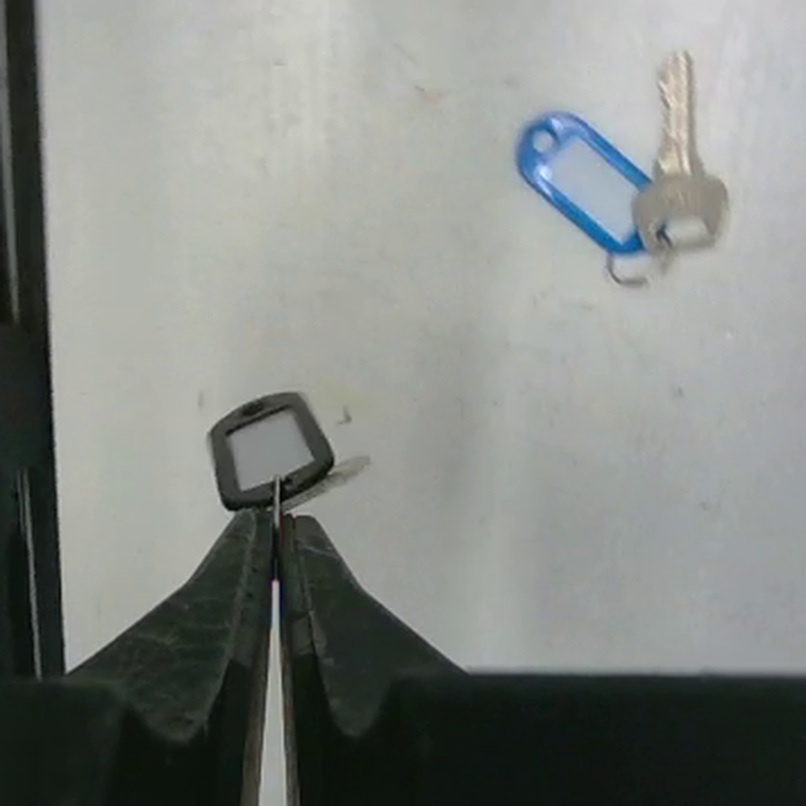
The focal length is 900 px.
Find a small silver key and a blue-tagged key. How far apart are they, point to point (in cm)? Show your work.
Small silver key: at (677, 212), depth ≈ 24.8 cm
Blue-tagged key: at (566, 162), depth ≈ 25.2 cm
Difference across the image ≈ 3.4 cm
Depth difference = 25.2 - 24.8 = 0.4 cm
Total distance = sqrt(difference across the image^2 + depth difference^2) = sqrt(3.4^2 + 0.4^2) = 3.4 cm
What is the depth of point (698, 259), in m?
0.253
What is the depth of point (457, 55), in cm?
25.3
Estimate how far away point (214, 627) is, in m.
0.093
